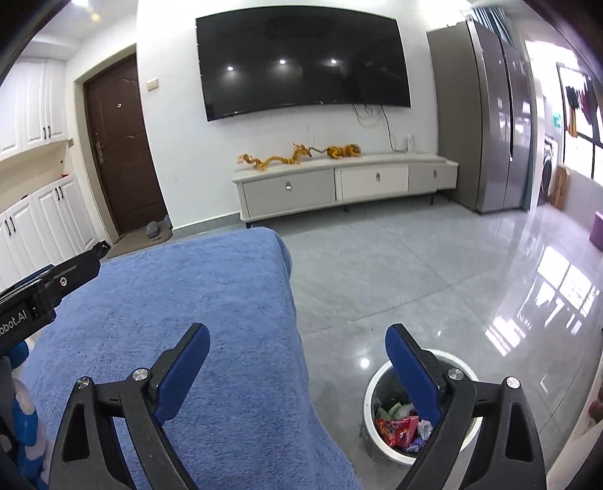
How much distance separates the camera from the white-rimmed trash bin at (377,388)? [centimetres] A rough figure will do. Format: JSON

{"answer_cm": 38}

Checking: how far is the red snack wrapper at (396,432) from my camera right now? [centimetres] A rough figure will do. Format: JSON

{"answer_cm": 37}

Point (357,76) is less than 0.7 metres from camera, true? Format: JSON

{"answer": false}

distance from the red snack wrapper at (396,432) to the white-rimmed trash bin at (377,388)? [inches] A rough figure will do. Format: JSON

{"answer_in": 5}

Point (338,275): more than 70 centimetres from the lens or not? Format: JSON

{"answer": true}

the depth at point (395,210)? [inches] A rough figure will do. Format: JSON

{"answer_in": 66}

